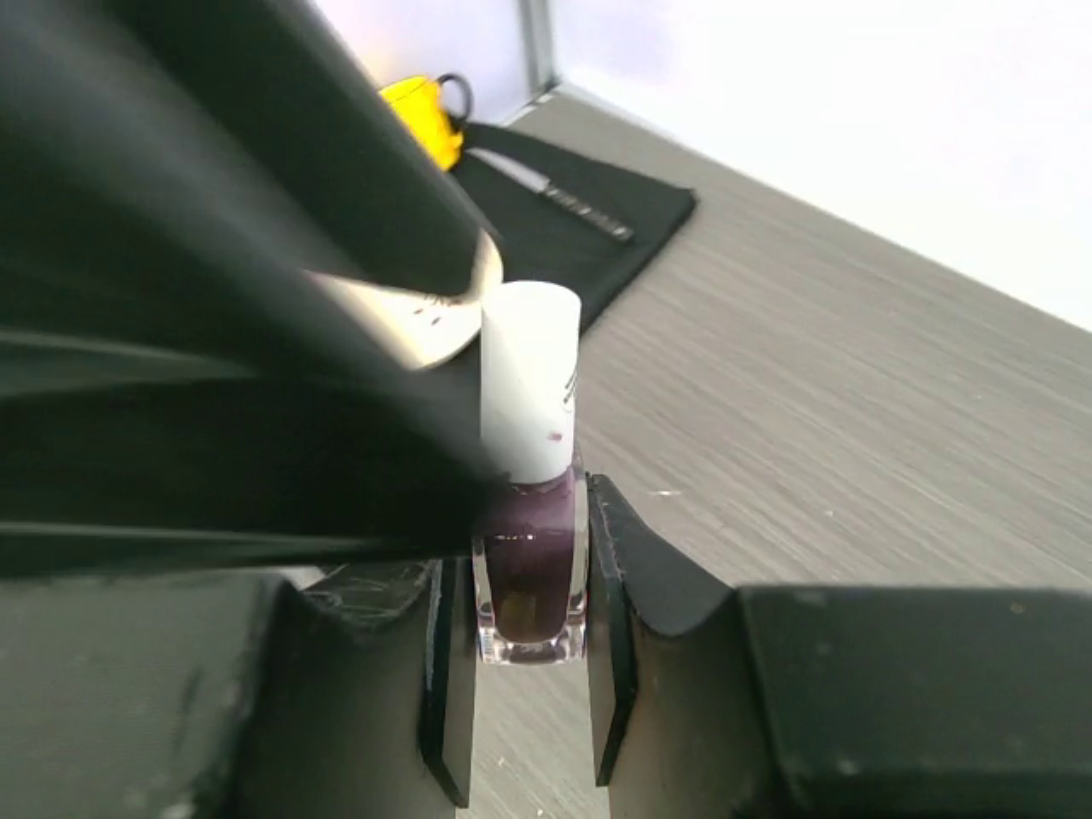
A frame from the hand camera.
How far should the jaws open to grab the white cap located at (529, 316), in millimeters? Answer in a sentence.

For the white cap located at (529, 316), the width is 15 millimeters.

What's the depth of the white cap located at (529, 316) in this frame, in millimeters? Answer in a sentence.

The white cap located at (529, 316) appears at a camera distance of 101 millimeters.

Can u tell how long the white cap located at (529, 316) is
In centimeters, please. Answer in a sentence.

Judging from the image, the white cap located at (529, 316) is about 3.3 centimeters long.

